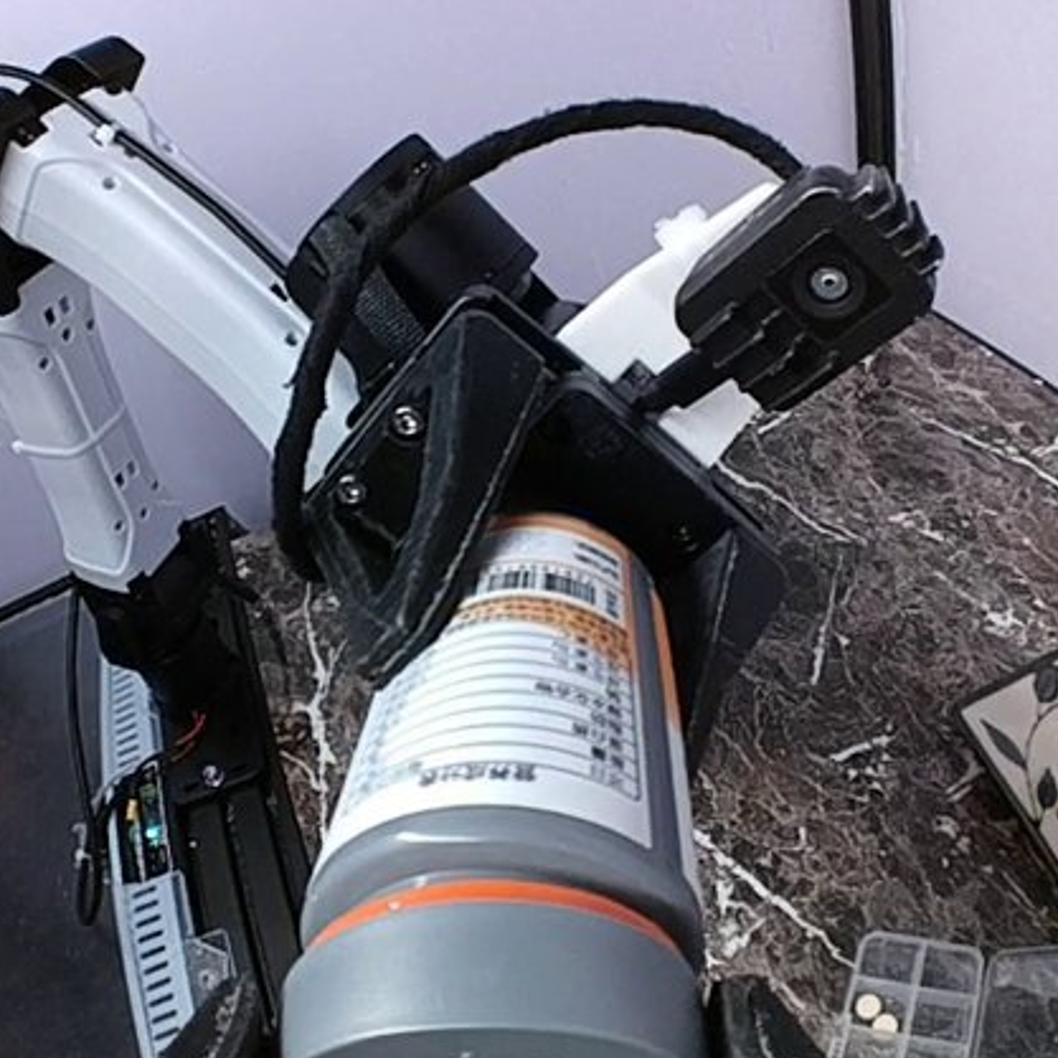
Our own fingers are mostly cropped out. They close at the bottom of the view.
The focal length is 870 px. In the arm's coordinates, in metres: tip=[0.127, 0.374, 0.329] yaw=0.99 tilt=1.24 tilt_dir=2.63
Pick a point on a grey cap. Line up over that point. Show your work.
Grey cap: at (498, 1041)
Spot straight below the gripper: (489, 1024)
Gap right in the image ≈ 0.005 m
Gap up in the image ≈ -0.009 m
Image right, in the arm's axes = (cos(yaw), sin(yaw)) = (cos(0.99), sin(0.99)) = (0.549, 0.836)
Image up, in the arm's axes = (-sin(yaw), cos(yaw)) = (-0.836, 0.549)
Move = gap right · image right + gap up · image up = 0.005 · (0.549, 0.836) + (-0.009) · (-0.836, 0.549) = (0.010, -0.001) m
Goal = tip + move = (0.127, 0.374) + (0.010, -0.001) = (0.137, 0.373) m
Length of the move = √(0.010² + (-0.001)²) = 0.010 m
Lined up already (within 0.02 m)? 0.010 < 0.02, so yes
